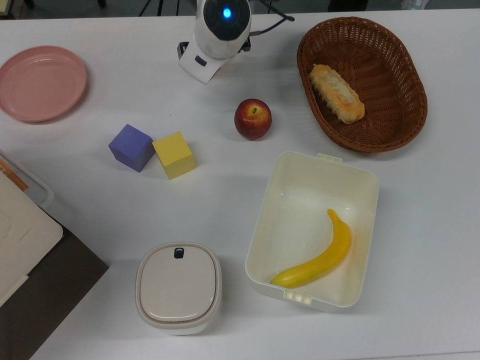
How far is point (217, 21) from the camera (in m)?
0.66
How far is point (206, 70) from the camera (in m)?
0.80
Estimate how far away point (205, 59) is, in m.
0.80
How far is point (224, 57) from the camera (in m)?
0.79
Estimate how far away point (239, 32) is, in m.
0.67
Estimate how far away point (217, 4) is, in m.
0.65
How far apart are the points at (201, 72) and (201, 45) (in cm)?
5.0
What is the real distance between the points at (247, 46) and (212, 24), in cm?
25.4
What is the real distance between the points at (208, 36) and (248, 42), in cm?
24.1
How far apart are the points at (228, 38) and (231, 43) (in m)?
0.01
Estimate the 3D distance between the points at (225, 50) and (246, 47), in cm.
19.8
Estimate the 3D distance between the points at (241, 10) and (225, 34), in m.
0.04
